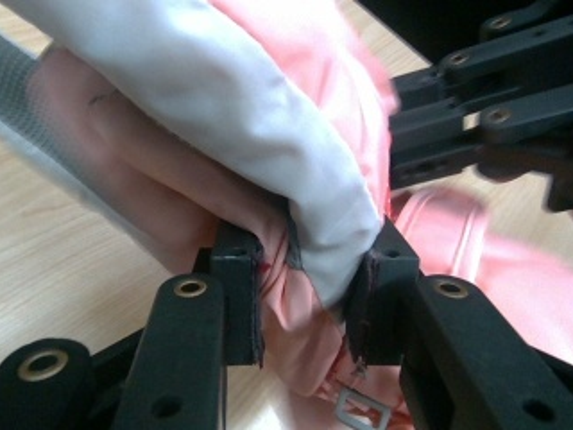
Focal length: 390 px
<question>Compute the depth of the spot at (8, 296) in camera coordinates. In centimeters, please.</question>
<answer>approx. 19.5 cm</answer>
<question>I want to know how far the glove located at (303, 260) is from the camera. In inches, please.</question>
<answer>approx. 3.4 in</answer>
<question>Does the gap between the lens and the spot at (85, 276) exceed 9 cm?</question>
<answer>yes</answer>
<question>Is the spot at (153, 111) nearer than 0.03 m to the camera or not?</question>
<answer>no</answer>
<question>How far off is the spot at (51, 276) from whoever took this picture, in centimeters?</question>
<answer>approx. 20.6 cm</answer>
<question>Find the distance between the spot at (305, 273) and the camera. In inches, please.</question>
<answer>approx. 3.5 in</answer>
